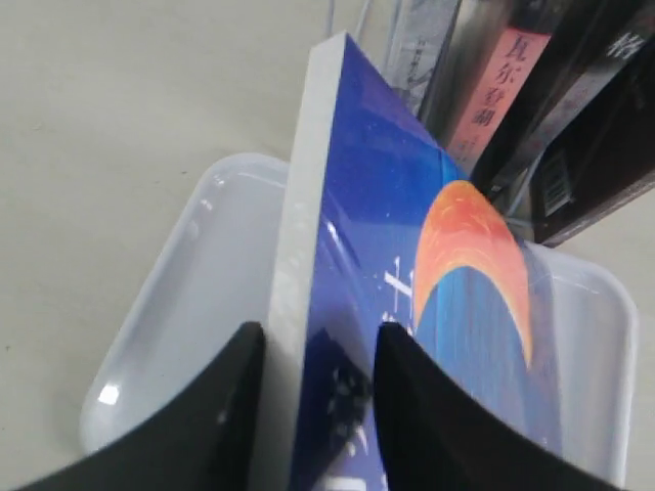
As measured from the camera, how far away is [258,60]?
36.5 centimetres

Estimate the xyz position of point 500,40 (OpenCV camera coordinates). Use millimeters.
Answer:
(64, -67, 186)

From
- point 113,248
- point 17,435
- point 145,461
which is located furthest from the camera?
point 113,248

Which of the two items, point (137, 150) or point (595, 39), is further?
point (137, 150)

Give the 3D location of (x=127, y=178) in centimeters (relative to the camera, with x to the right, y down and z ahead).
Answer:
(-12.6, -2.9, 32.3)

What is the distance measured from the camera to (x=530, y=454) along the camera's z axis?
0.229ft

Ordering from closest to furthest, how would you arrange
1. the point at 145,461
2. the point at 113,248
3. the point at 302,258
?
1. the point at 145,461
2. the point at 302,258
3. the point at 113,248

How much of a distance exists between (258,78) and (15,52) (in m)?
0.175

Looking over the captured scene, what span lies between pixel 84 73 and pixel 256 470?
338 millimetres

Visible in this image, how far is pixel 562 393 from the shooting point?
10.63 inches

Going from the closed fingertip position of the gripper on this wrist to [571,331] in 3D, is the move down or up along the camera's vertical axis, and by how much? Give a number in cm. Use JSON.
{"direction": "down", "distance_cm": 2.8}

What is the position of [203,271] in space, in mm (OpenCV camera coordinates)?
(-71, 28, 294)

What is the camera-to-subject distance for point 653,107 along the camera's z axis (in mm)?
219

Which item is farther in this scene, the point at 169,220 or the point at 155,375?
the point at 169,220

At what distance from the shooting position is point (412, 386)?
9.4cm

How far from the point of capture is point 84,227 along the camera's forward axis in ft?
1.013

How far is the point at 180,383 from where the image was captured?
0.285ft

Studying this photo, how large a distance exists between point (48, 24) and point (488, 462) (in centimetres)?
42.0

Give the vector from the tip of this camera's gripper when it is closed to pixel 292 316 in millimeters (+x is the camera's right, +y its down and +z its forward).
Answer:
(-7, -12, -13)

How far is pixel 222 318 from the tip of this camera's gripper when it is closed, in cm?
17.2

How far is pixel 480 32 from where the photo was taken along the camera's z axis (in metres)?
0.213

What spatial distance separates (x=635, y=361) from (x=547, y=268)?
65 mm

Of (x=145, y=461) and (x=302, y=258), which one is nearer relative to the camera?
(x=145, y=461)

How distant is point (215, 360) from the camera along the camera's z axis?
3.77 inches

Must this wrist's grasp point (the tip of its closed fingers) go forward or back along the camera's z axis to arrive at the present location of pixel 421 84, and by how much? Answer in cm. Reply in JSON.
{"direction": "forward", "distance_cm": 11.9}

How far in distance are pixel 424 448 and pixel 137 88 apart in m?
0.332
